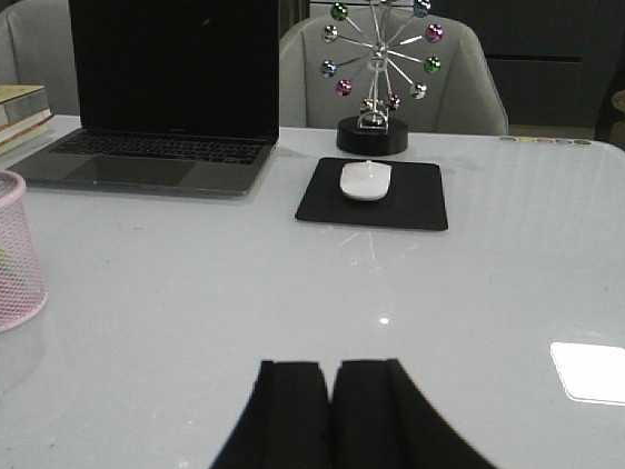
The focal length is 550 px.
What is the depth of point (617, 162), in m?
0.769
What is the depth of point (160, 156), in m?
0.724
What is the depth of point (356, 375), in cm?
10.8
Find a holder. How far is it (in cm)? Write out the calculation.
Position in the image: (1, 253)
Edges: (8, 170), (8, 329)
Apparent size = 329 − 170 = 159 px
Physical size ≈ 12.1 cm
Depth = focal length × physical size / apparent size = 550 × 12.1 / 159 = 41.9 cm
